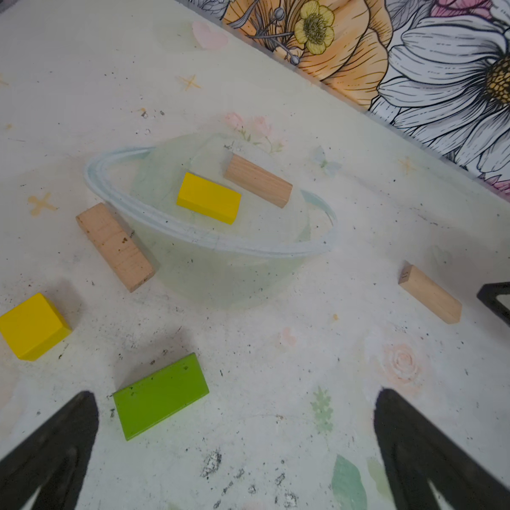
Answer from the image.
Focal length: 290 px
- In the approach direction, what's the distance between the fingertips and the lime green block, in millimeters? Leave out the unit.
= 75
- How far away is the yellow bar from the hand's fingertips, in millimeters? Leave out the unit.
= 217
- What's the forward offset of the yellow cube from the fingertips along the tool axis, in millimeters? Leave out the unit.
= 90
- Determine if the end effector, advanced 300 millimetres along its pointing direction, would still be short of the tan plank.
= No.
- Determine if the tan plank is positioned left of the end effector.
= No.
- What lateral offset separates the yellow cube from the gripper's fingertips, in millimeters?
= left by 136
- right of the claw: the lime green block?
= No.
